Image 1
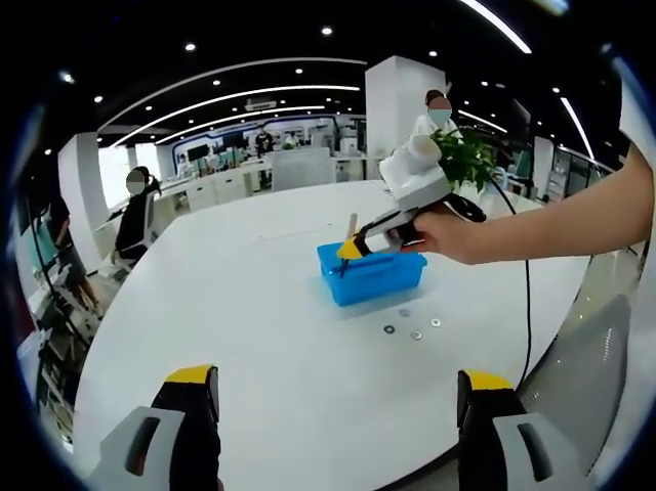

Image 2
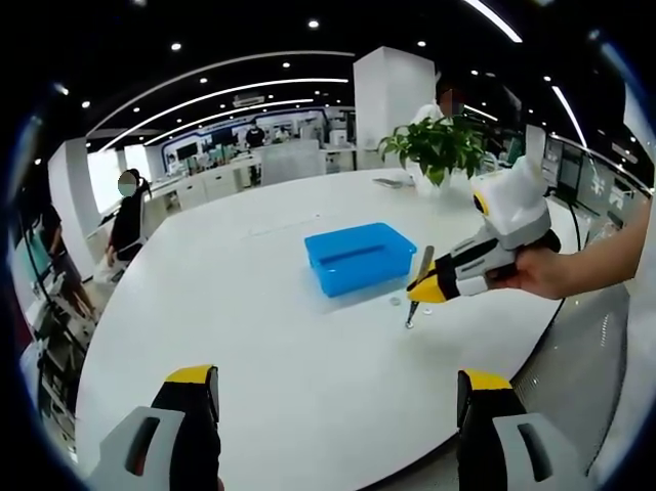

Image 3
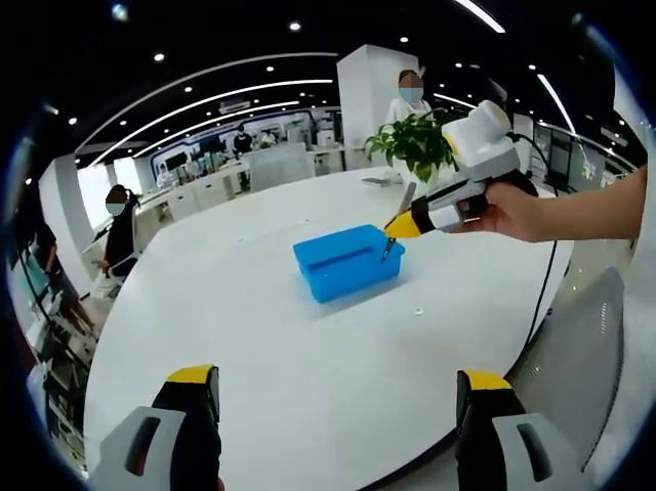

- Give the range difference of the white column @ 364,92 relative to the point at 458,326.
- 200 cm
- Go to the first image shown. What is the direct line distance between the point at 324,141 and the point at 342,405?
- 337 cm
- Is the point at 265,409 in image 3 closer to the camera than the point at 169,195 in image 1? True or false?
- true
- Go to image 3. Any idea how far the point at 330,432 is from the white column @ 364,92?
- 332 cm
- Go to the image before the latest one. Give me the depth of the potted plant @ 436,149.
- 55 cm
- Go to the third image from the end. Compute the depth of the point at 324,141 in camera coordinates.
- 289 cm
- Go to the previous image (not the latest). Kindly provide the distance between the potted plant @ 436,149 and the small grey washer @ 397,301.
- 52 cm
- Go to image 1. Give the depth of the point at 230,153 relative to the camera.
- 405 cm
